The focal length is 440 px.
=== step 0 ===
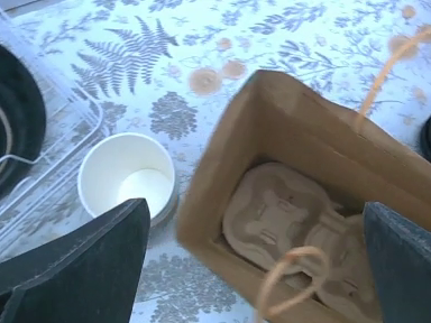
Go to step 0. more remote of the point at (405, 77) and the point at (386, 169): the point at (405, 77)
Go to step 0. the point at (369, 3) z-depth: 0.574 m
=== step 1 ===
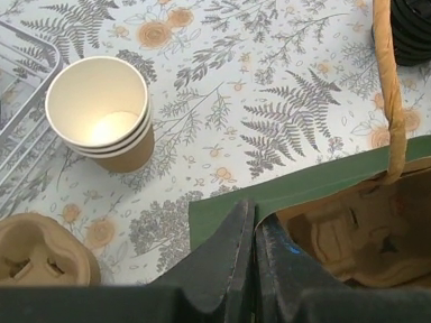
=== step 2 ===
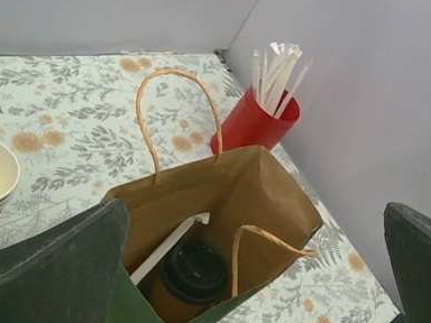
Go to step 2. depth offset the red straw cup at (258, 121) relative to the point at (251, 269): 0.249 m
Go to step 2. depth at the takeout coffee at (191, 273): 0.517 m
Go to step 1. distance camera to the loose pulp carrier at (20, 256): 0.419 m
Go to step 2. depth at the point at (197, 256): 0.538 m
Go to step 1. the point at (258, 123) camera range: 0.509 m
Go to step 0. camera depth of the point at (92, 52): 0.576 m
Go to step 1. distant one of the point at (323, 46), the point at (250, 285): the point at (323, 46)
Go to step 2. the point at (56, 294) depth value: 0.104 m
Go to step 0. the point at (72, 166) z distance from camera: 0.536 m
